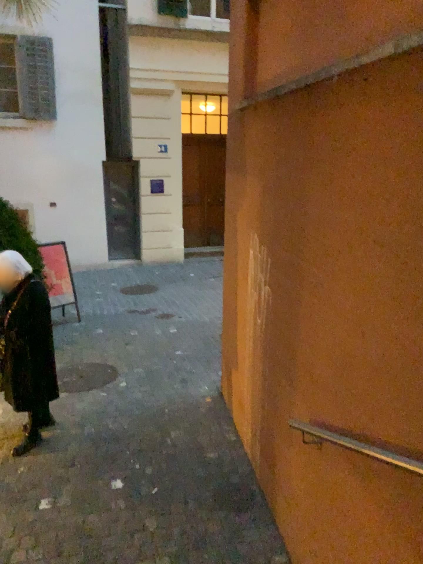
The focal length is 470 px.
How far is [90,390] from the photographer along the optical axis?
4426 millimetres

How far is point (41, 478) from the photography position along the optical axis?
3.22 metres

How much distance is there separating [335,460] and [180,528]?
131 cm

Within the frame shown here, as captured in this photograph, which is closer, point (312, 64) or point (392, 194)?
point (392, 194)

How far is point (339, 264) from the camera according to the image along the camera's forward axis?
6.18 ft

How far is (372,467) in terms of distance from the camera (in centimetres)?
166

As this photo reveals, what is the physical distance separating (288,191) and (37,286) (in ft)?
6.85

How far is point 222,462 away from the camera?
3.40m

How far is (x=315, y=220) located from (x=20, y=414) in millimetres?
3061

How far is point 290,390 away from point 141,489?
1.37 meters

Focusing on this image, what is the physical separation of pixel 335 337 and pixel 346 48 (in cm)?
121

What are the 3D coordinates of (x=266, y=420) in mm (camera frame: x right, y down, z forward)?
(353, 914, 2959)

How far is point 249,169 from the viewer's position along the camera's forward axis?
3.18 metres

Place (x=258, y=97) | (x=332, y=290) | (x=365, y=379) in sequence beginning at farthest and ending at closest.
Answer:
(x=258, y=97) > (x=332, y=290) > (x=365, y=379)

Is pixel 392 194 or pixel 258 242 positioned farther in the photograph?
pixel 258 242

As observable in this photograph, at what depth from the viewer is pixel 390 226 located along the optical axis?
152 centimetres

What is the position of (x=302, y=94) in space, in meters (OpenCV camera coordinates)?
(0.43, -0.84, 2.19)

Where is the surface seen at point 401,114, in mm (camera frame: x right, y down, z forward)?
(583, -494, 1438)

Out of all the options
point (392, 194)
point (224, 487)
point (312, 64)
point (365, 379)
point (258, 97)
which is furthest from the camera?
point (224, 487)

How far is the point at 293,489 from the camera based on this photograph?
249cm

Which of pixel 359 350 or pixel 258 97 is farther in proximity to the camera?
pixel 258 97

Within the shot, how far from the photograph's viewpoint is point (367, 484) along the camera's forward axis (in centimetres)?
169

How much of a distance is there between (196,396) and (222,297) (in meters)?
1.01
